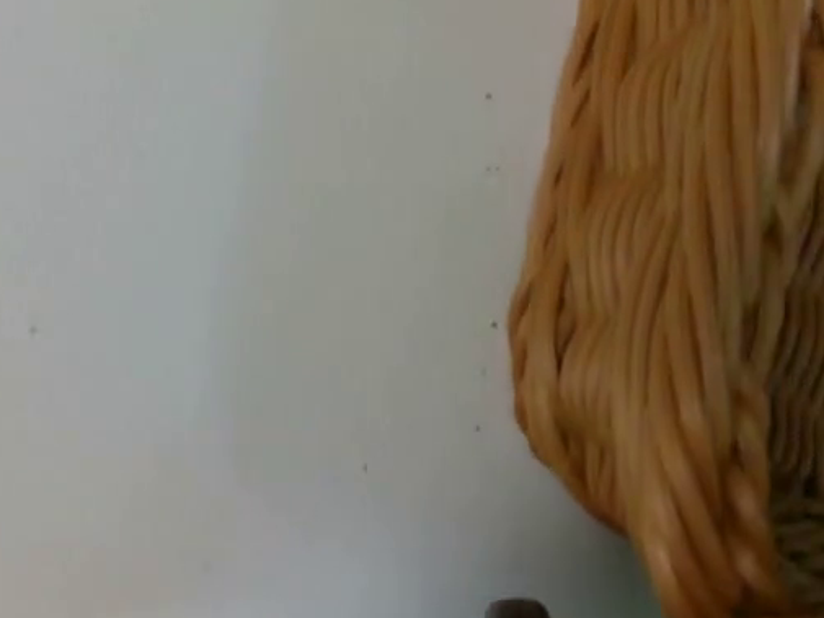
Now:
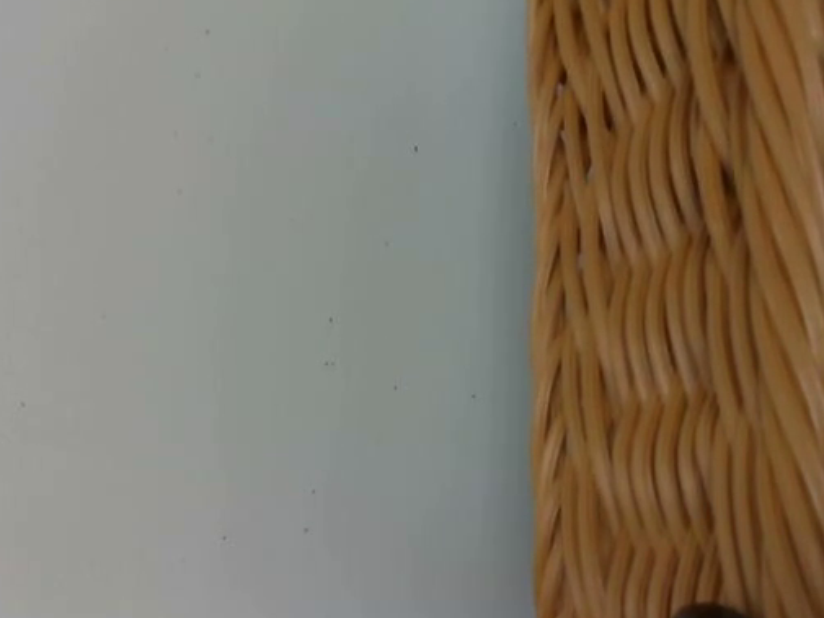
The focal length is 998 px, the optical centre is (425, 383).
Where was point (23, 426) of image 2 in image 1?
[32, 354]
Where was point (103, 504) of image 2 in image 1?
[183, 451]
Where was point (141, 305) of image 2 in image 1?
[186, 111]
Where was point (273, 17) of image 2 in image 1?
out of view
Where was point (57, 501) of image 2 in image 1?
[111, 461]
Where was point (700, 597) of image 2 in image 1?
moved
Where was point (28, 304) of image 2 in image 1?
out of view
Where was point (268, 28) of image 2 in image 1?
out of view
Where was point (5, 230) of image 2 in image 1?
out of view
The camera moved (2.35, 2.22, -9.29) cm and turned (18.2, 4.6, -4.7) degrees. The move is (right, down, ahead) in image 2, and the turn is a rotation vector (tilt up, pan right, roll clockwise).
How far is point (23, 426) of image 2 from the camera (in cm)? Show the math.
Match in image 1: (32, 354)
Lens distortion: small
With the camera's turn undone = (32, 354) rotated by (-18.2, -4.6, 4.7) degrees = (-91, 645)
Disparity in y = 645 - 426 = 219 px
Pixels from centre = 645 - 383 = 262 px
Depth = (focal length × move down - pixels from centre × move ahead) / disparity = (998 × 2.22 - 262 × (-9.29)) / 219 = (2215.56 - (-2433.98)) / 219 = 4649.54 / 219 = 21.2 cm
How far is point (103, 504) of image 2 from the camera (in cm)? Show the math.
Match in image 1: (183, 451)
Lens distortion: small
With the camera's turn undone = (183, 451) rotated by (-18.2, -4.6, 4.7) degrees = (55, 767)
Disparity in y = 767 - 504 = 263 px
Pixels from centre = 767 - 383 = 384 px
Depth = (focal length × move down - pixels from centre × move ahead) / disparity = (998 × 2.22 - 384 × (-9.29)) / 263 = (2215.56 - (-3567.36)) / 263 = 5782.92 / 263 = 22.0 cm
